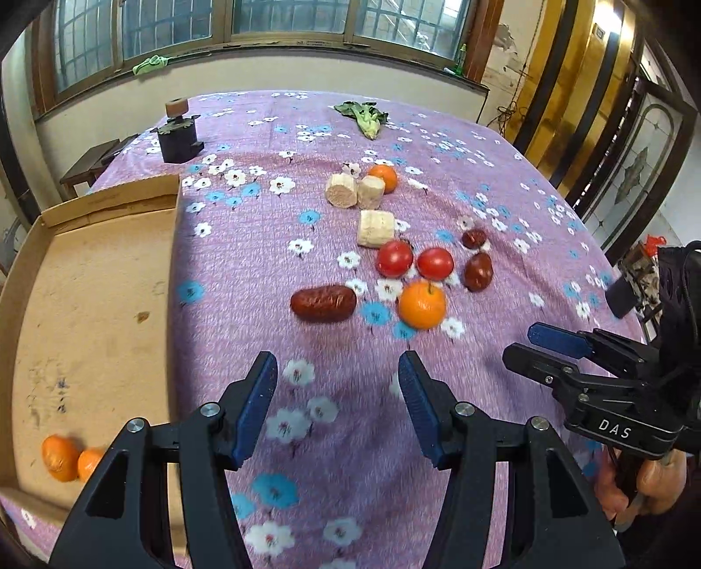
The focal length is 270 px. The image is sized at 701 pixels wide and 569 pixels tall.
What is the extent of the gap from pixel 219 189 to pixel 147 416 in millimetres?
241

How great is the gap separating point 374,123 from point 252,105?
0.917ft

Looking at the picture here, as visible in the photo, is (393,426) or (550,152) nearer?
(393,426)

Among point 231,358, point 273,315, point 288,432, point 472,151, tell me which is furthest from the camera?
point 472,151

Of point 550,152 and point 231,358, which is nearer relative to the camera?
point 231,358

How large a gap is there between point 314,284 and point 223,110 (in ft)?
1.609

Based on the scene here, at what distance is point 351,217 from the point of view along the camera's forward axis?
0.846 ft

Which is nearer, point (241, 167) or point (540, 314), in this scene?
point (540, 314)

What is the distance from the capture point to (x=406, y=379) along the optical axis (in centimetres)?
10.4

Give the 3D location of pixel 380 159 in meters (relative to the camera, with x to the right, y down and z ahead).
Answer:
(0.063, -0.182, 0.353)

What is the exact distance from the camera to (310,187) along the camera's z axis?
28.1 centimetres

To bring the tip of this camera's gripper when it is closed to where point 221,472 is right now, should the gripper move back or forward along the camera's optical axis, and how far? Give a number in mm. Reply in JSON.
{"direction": "back", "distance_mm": 76}

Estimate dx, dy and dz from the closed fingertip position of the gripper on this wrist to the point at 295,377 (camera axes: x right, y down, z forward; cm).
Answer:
(-2.6, 2.2, 3.2)

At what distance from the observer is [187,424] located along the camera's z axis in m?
0.065

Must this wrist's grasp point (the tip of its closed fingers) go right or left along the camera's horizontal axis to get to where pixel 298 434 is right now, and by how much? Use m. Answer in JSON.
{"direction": "left", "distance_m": 0.023}

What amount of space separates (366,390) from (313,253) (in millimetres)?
122

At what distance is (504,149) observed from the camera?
1.748ft

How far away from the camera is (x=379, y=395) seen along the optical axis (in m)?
0.162

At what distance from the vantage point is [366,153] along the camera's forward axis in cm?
36.0

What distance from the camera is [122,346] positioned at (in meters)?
0.146

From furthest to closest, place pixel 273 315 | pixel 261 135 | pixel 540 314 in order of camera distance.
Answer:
pixel 261 135 > pixel 540 314 > pixel 273 315

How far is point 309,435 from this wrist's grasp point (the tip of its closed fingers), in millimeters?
57

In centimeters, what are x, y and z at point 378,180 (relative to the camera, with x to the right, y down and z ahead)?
(4.3, -11.0, 26.1)

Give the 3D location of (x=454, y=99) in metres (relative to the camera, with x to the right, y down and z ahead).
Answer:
(0.625, -0.997, 1.077)

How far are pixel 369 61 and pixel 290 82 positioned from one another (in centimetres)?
38.8

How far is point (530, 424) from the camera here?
0.061m
